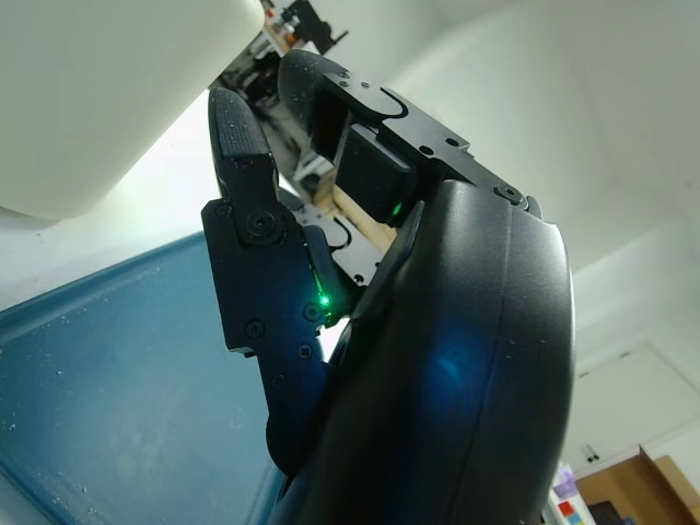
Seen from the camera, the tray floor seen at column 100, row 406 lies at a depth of 15.3 centimeters.
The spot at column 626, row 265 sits 345.1 centimeters from the camera.
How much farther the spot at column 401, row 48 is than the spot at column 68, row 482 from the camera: 334.3 centimeters.
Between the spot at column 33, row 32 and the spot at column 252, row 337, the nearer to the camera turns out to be the spot at column 252, row 337.
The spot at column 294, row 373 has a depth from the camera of 7.0 centimeters.
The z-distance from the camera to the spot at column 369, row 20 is 340.8 centimeters.
